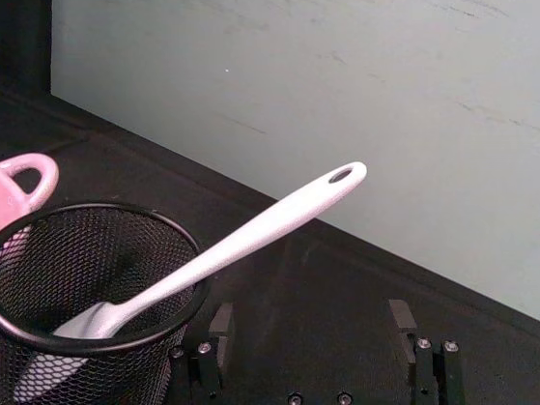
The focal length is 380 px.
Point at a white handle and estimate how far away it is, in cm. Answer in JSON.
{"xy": [322, 192], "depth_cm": 15.4}
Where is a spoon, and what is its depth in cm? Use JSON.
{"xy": [99, 322], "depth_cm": 19.1}
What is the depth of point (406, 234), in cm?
75.6
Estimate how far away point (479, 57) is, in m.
0.607
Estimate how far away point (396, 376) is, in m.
0.297
